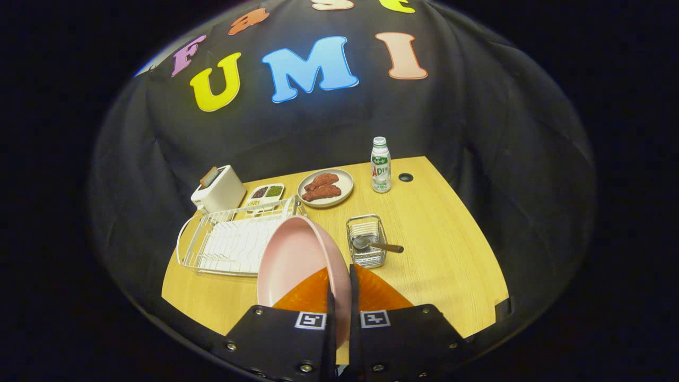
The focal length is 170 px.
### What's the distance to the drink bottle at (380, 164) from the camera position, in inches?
19.2 inches

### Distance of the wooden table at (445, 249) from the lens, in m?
0.347 meters

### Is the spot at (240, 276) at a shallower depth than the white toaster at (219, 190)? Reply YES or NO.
YES

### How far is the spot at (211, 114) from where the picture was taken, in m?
0.526 meters

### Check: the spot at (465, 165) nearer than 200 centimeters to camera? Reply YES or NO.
YES

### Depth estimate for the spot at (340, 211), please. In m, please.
0.529 meters

